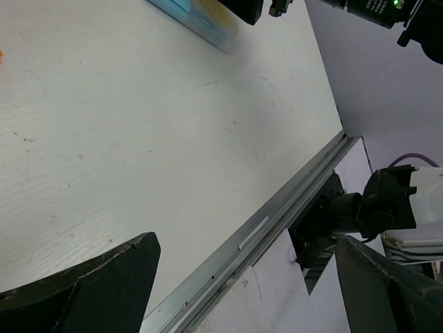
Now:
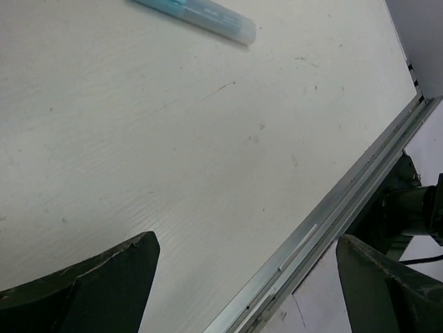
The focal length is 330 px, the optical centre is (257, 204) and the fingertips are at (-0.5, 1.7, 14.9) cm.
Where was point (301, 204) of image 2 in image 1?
[259, 194]
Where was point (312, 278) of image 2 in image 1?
[268, 255]
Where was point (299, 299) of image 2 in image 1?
[257, 271]
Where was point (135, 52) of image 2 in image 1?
[146, 39]
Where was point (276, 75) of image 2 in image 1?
[246, 86]
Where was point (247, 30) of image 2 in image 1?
[230, 42]
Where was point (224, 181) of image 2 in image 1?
[203, 159]
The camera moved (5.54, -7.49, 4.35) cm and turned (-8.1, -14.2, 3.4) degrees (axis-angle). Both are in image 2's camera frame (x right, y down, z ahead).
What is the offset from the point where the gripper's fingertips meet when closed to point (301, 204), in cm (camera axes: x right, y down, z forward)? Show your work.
Same point in image 1: (259, 194)
Lens distortion: small
Corrected for the turn = (259, 194) rotated by (8.1, 14.2, -3.4) degrees = (341, 143)
Shift in y = 143 - 204 = -61 px
Pixels from centre = 143 - 204 = -61 px
Depth = (focal length * move down - pixels from centre * move ahead) / shift = (330 * (-7.49) - (-61) * 4.35) / (-61) = (-2471.7 - (-265.35)) / (-61) = -2206.35 / (-61) = 36.2 cm
Right of the camera = (x - centre x) * depth / focal length = (301 - 257) * 36.2 / 330 = 4.8 cm
Down from the camera = (y - centre y) * depth / focal length = (204 - 204) * 36.2 / 330 = 0.0 cm
From the fingertips = (right, down, depth) - fingertips = (4.8, 0.0, 36.2) - (-0.5, 1.7, 14.9) = (5.3, -1.7, 21.3) cm
Is that point where the fingertips would close? no
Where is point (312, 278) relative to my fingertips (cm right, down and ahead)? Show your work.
Same point in image 1: (268, 255)
Lens distortion: small
Corrected for the turn = (268, 255) rotated by (8.1, 14.2, -3.4) degrees = (354, 206)
Shift in y = 206 - 278 = -72 px
Pixels from centre = 206 - 204 = 2 px
Depth = (focal length * move down - pixels from centre * move ahead) / shift = (330 * (-7.49) - 2 * 4.35) / (-72) = (-2471.7 - 8.7) / (-72) = -2480.4 / (-72) = 34.5 cm
Right of the camera = (x - centre x) * depth / focal length = (312 - 257) * 34.5 / 330 = 5.8 cm
Down from the camera = (y - centre y) * depth / focal length = (278 - 204) * 34.5 / 330 = 7.7 cm
From the fingertips = (right, down, depth) - fingertips = (5.8, 7.7, 34.5) - (-0.5, 1.7, 14.9) = (6.3, 6.0, 19.6) cm
Is that point where the fingertips would close? no
